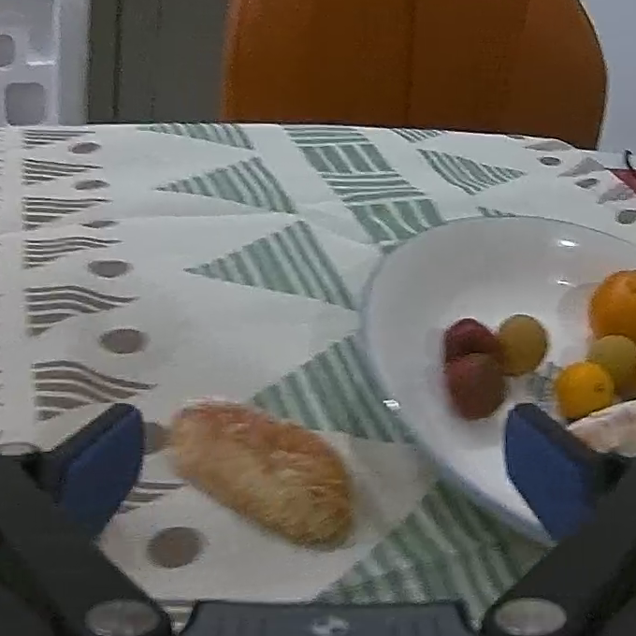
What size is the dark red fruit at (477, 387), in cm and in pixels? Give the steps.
Real span ≈ 2.6 cm
Opposite edges: (466, 354), (487, 416)
Apparent span = √((487 - 466)² + (416 - 354)²) = 65 px
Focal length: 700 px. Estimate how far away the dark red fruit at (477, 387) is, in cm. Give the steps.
Depth = focal length × real span / apparent span = 700 × 2.6 / 65 = 28.0 cm
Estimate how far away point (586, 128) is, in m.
0.786
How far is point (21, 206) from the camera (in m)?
0.351
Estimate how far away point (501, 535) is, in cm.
22.5
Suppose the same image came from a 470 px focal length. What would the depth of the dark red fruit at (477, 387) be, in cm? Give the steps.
Depth = focal length × real span / apparent span = 470 × 2.6 / 65 = 18.8 cm
